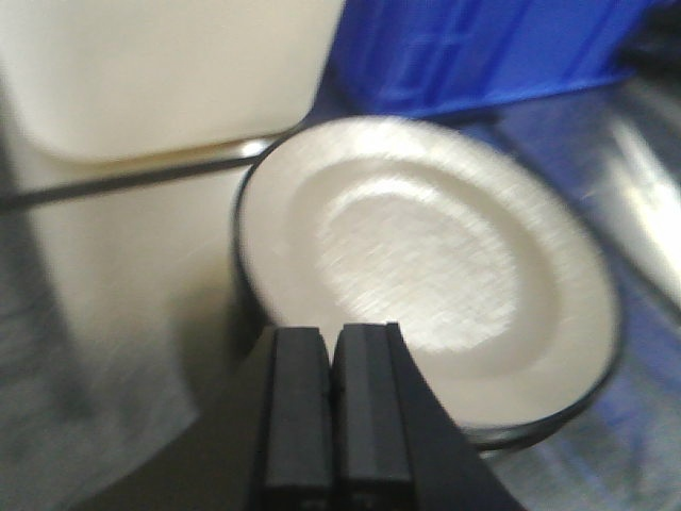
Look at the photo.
Q: Which would the camera see as farther away: the spot at pixel (670, 386) or the spot at pixel (308, 96)?
A: The spot at pixel (308, 96)
Q: Which would the camera see as farther away: the spot at pixel (147, 482) or the spot at pixel (402, 179)?
A: The spot at pixel (402, 179)
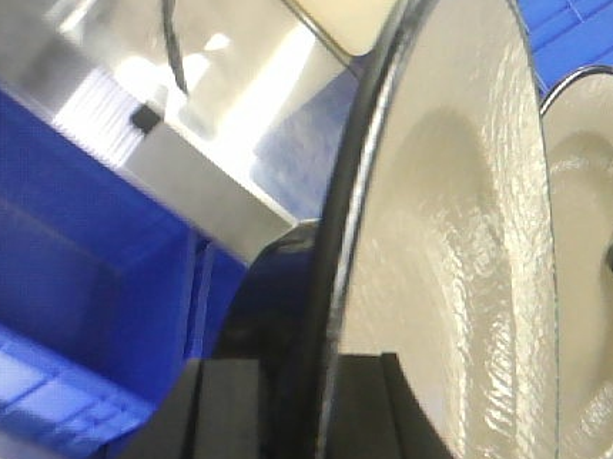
Q: Which would the camera see as farther away: the spot at pixel (573, 29) or the spot at pixel (506, 367)?
A: The spot at pixel (573, 29)
Q: Which would the camera see as farther away: the spot at pixel (606, 325) or the spot at pixel (193, 288)?
A: The spot at pixel (193, 288)
